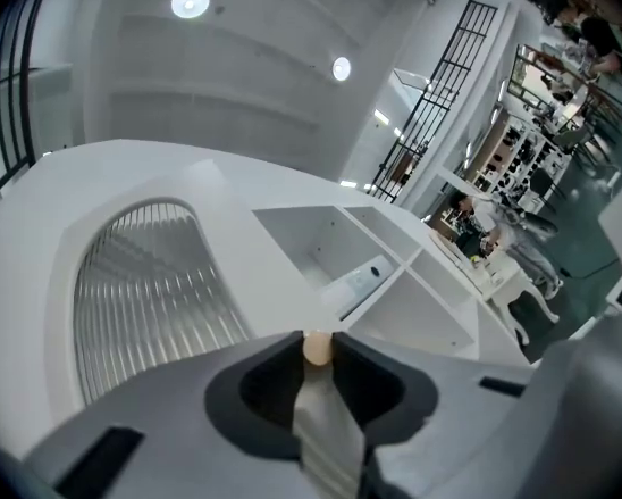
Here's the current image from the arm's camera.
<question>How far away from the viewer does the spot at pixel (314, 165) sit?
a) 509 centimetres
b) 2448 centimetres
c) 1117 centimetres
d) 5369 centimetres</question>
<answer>a) 509 centimetres</answer>
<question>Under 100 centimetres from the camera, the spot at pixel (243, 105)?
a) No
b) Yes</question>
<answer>a) No</answer>
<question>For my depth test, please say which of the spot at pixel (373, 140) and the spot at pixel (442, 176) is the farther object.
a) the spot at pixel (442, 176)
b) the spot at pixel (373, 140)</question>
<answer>b) the spot at pixel (373, 140)</answer>
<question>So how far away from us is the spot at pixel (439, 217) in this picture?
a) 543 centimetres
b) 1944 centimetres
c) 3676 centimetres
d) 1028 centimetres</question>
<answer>a) 543 centimetres</answer>
